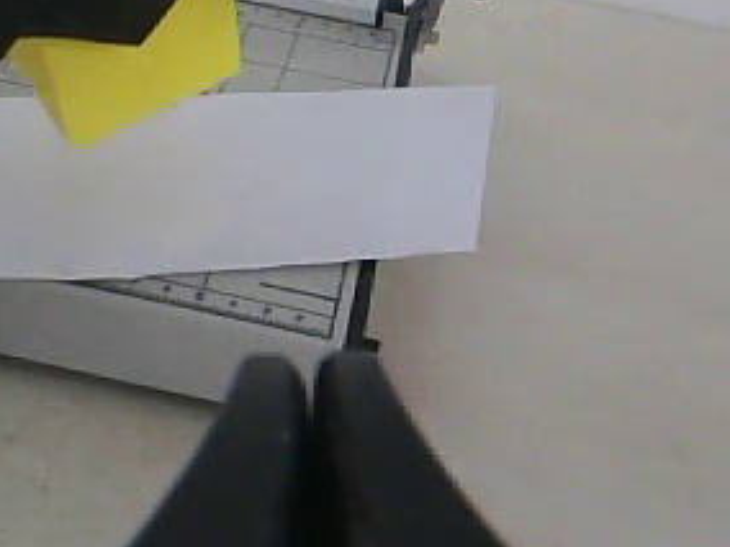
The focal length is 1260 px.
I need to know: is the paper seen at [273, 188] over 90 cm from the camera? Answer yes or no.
No.
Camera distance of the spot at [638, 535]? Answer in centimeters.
Roughly 38.4 cm.
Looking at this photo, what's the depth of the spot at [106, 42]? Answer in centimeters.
Roughly 33.5 cm.
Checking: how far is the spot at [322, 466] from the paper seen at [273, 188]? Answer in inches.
Roughly 12.8 in.
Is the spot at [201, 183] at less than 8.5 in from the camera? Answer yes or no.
No.
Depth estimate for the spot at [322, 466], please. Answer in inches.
Roughly 3.9 in.
